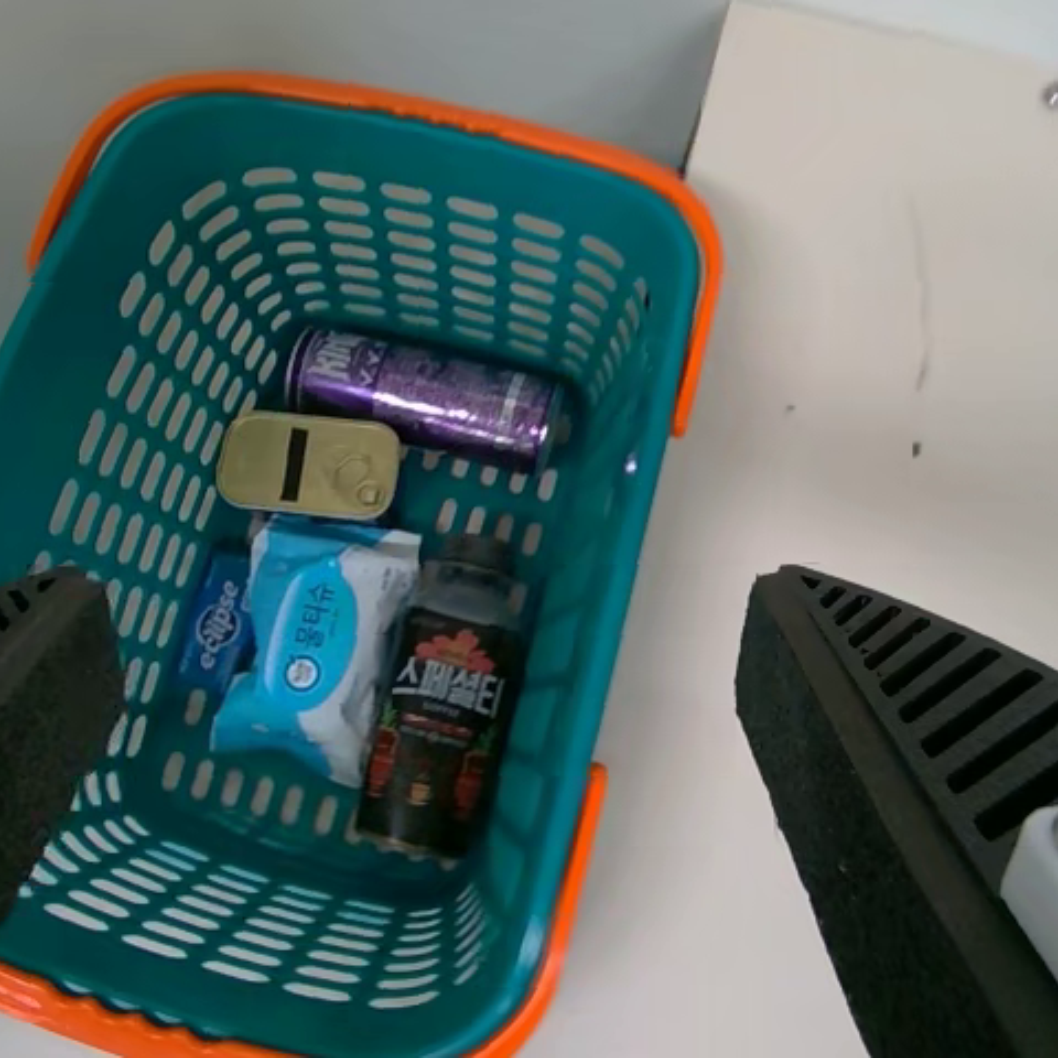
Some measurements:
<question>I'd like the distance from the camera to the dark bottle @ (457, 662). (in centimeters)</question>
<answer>43.4 centimeters.</answer>
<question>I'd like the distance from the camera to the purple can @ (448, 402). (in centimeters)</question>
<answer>48.3 centimeters.</answer>
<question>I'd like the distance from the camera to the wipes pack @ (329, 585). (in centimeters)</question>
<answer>46.4 centimeters.</answer>
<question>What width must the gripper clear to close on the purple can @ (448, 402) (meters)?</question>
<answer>Just about 0.054 meters.</answer>
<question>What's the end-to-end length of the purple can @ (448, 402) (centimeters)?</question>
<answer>It measures roughly 15.4 centimeters.</answer>
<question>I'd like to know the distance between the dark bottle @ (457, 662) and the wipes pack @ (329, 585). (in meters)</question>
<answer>About 0.084 meters, straight-line.</answer>
